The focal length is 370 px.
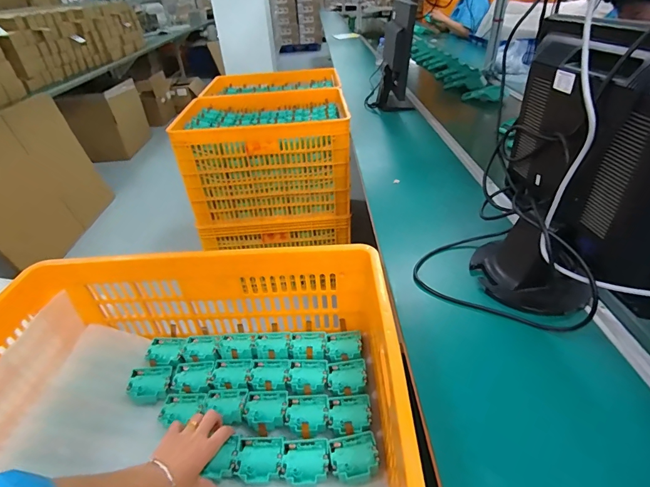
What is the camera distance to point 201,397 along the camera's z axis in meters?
0.682

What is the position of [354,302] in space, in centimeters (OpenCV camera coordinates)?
(6.1, 12.0, 75.6)

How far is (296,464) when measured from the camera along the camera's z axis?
0.576m

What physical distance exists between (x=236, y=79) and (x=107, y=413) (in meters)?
1.818

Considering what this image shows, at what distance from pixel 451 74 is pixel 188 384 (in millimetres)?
1945

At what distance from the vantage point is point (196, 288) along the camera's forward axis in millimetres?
735

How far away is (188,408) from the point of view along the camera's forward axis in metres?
0.662

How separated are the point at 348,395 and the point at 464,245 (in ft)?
1.243

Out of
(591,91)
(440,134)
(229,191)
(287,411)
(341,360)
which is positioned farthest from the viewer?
(229,191)

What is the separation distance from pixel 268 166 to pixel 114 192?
5.401 ft

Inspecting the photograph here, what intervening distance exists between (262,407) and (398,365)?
31.3 cm

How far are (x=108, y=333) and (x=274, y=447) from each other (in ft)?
1.460

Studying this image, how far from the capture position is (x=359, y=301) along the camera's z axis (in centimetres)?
75.1

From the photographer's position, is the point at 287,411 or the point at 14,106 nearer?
the point at 287,411

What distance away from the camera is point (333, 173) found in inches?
56.73

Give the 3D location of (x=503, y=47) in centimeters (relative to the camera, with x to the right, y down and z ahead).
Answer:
(87.2, -95.8, 180.4)

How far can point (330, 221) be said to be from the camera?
1.564 meters

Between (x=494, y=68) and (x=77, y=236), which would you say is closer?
(x=494, y=68)

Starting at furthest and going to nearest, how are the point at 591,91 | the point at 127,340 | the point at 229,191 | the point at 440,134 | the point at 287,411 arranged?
the point at 229,191
the point at 440,134
the point at 127,340
the point at 287,411
the point at 591,91

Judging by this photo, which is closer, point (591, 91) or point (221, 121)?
point (591, 91)

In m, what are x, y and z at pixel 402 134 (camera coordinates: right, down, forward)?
(0.299, -0.420, 1.417)

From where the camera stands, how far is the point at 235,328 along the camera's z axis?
2.617 feet

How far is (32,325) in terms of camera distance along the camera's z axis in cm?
65.8
